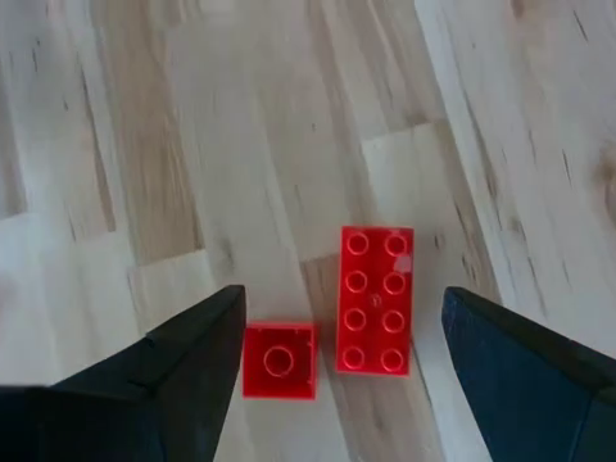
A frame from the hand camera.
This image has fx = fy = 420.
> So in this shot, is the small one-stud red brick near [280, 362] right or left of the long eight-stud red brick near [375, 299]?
Left
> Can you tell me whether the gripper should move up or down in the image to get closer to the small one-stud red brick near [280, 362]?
Down
